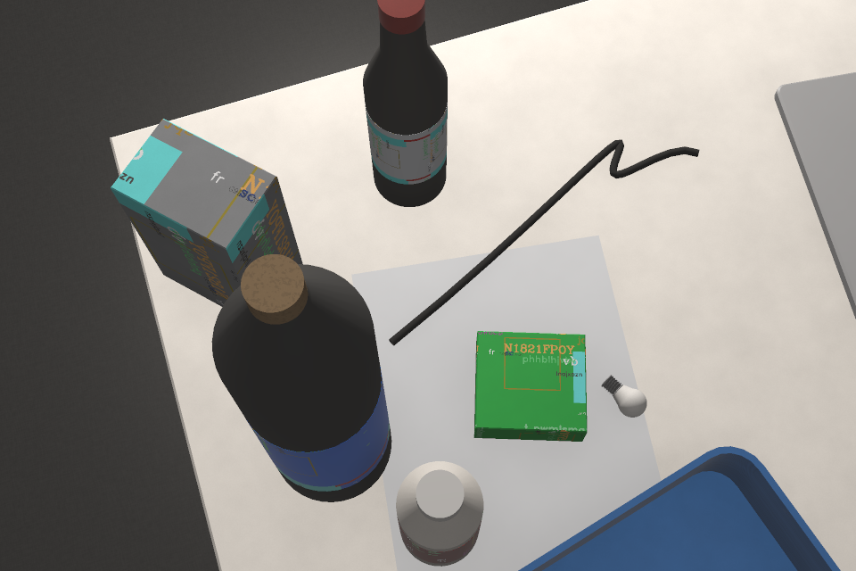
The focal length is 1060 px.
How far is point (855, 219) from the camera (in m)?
0.843
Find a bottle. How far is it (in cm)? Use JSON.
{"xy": [407, 107], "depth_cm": 72.9}
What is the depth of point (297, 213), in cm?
86.2
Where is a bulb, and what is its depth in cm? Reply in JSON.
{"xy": [626, 397], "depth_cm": 78.0}
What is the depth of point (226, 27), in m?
2.042
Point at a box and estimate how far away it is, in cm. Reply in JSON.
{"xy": [530, 386], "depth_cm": 77.4}
